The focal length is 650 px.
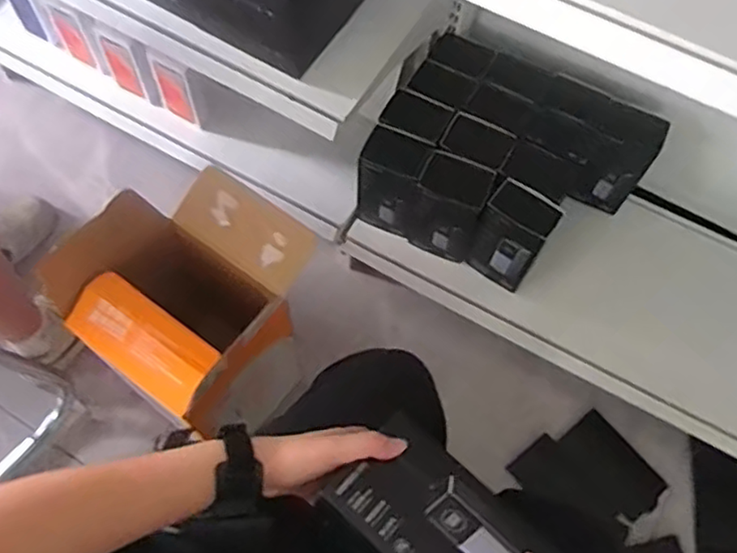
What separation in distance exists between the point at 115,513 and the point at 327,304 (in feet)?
2.613

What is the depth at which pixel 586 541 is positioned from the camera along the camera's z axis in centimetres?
115.8

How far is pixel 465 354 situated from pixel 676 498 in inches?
17.62

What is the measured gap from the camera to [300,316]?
4.061 feet

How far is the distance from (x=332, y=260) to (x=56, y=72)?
2.279ft

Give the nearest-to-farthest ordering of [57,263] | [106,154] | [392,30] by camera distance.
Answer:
1. [57,263]
2. [392,30]
3. [106,154]

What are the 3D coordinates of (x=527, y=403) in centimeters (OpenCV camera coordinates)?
(30.1, 24.0, 123.2)

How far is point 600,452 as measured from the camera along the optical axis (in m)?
1.198

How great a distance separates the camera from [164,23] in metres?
1.054

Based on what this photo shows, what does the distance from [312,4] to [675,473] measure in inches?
39.51

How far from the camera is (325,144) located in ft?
3.829

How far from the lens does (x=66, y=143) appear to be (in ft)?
4.598

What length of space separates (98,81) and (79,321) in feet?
2.215

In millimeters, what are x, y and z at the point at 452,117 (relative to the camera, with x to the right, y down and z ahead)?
(135, -255, 1043)

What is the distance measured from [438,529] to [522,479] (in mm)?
764

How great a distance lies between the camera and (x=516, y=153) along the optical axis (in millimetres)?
1018

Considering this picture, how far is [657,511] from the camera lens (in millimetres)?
1159

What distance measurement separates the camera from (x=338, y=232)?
1166mm

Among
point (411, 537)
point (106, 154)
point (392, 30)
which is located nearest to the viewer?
point (411, 537)

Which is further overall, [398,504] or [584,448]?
[584,448]

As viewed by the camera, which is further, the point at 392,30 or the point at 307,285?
the point at 307,285

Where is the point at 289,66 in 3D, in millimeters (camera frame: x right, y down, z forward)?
(-108, -289, 893)

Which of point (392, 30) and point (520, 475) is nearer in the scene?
point (392, 30)
